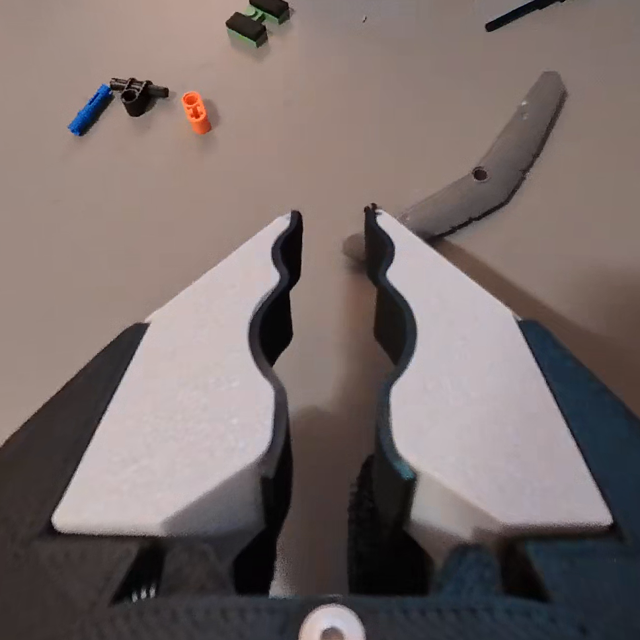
**Question:** I want to know how far the orange bush at pixel 196,112 is from the camera. (in millimetres) Answer in a sentence.
**Answer:** That's 205 mm.

**Question:** distance from camera to the black connector at pixel 136,94, in millimetres? Tell me briefly.
**Answer:** 207 mm, roughly.

**Question:** I need the actual distance from the grey table at pixel 389,77 to the orange bush at pixel 196,112, not the on-screen one. (in millimetres) Tell me briefly.
**Answer:** Best guess: 80 mm.

**Question:** Any idea how far the curved grey panel at pixel 498,167 is from the black connector at pixel 136,94, in millimetres? Tell me briefly.
**Answer:** Somewhere around 144 mm.

**Question:** What's the z-distance of the blue pin at pixel 90,110 from the camera, in millimetres? Answer in a sentence.
**Answer:** It's about 208 mm away.

**Question:** Find the distance between the curved grey panel at pixel 498,167 and the camera. (in millimetres) Tell me briefly.
**Answer:** About 188 mm from the camera.

